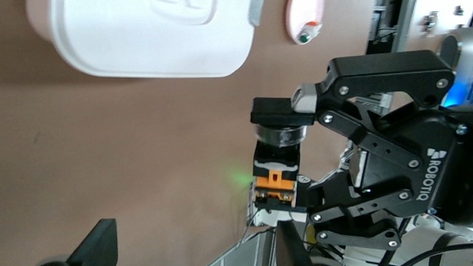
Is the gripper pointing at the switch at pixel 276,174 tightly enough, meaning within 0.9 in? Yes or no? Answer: No.
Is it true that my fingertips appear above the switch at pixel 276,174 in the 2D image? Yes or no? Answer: No.
